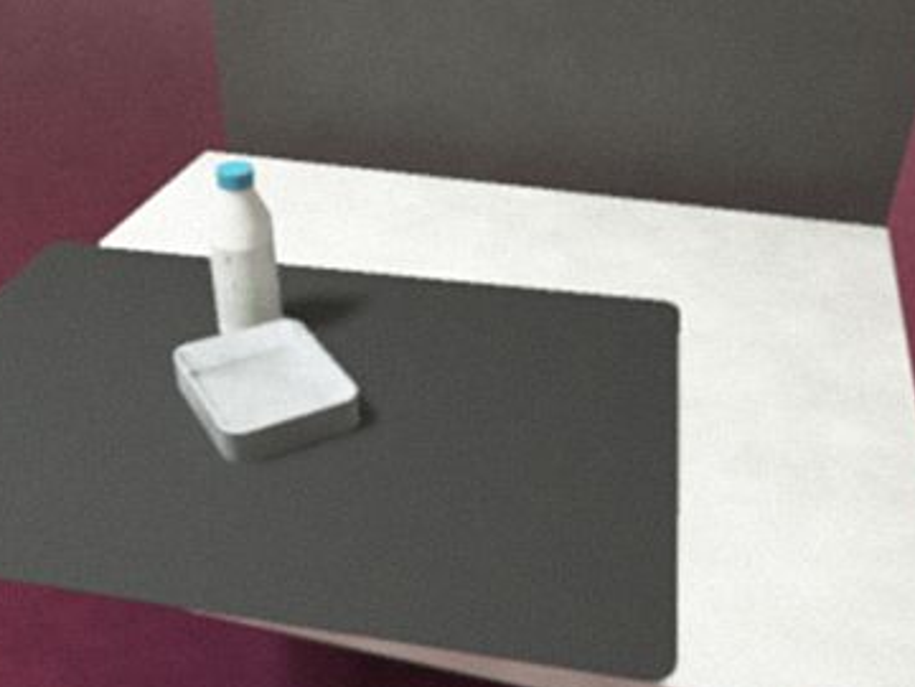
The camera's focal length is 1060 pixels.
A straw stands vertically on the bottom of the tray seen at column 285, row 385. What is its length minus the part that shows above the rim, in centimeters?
2.3 centimeters.
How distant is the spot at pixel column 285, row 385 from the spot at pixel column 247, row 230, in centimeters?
12.1 centimeters.
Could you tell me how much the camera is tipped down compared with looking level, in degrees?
32 deg.
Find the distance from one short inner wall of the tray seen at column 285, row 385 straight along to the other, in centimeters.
12.1 centimeters.
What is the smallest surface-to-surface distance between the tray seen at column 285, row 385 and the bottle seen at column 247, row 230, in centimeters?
1.7 centimeters.
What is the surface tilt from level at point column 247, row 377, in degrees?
0 deg.
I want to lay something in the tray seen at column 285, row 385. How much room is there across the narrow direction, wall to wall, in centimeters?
9.8 centimeters.
